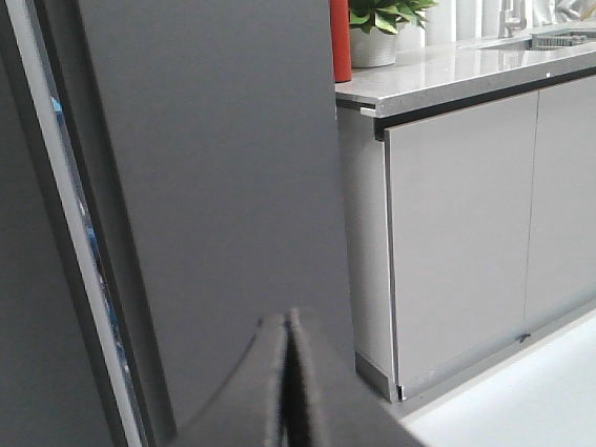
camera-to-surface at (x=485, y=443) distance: 46.7in
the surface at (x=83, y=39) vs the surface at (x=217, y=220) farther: The surface at (x=217, y=220)
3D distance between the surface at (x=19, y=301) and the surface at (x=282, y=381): 29.8in
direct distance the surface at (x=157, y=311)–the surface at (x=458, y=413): 32.3in
